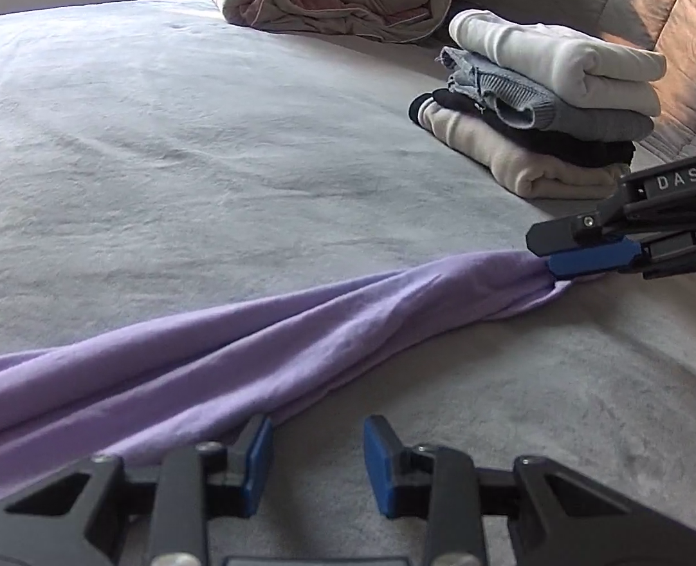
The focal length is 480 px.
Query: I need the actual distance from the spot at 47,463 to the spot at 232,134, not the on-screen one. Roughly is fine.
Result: The actual distance between the spot at 47,463 and the spot at 232,134 is close to 31 cm.
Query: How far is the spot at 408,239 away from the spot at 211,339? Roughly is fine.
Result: The estimated distance from the spot at 211,339 to the spot at 408,239 is 16 cm.
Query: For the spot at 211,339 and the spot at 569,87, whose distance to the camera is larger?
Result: Seen from the camera, of the spot at 211,339 and the spot at 569,87 the further one is the spot at 569,87.
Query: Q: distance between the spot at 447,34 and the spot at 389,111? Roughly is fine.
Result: distance from the spot at 447,34 to the spot at 389,111 is roughly 68 cm
